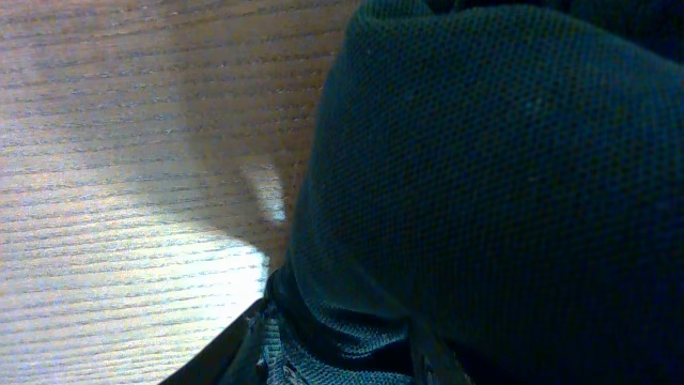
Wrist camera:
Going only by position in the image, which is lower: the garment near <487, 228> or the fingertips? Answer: The fingertips are lower in the image.
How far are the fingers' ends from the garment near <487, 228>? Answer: About 2.0 in from the garment near <487, 228>.
